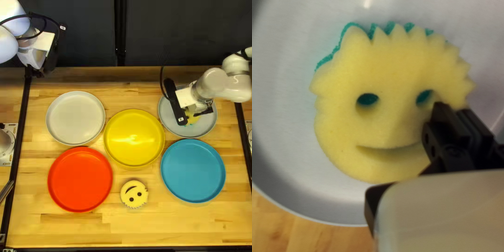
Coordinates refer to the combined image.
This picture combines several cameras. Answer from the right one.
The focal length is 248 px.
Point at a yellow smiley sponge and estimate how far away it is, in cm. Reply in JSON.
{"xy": [370, 121], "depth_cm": 14.7}
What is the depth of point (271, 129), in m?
0.184
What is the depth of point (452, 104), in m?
0.149
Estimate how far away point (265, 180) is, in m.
0.191
